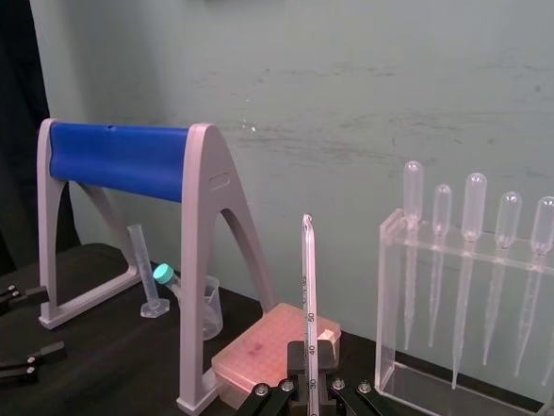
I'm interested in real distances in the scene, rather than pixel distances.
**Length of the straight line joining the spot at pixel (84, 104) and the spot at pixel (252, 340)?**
About 41.1 in, straight-line.

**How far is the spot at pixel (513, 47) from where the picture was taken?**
Roughly 18.6 in from the viewpoint.

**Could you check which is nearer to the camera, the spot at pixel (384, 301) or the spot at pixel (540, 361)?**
Looks like the spot at pixel (384, 301).

